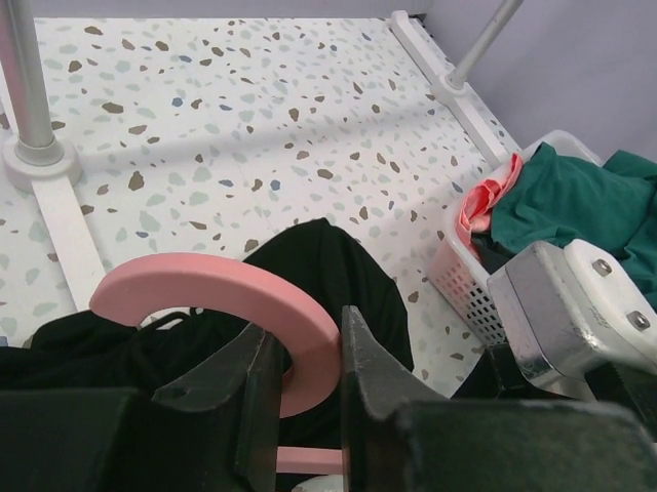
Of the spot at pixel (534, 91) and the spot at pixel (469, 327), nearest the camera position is the spot at pixel (469, 327).
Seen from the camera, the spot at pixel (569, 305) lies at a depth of 0.108 metres.
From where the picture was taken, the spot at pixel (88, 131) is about 0.418 metres away.
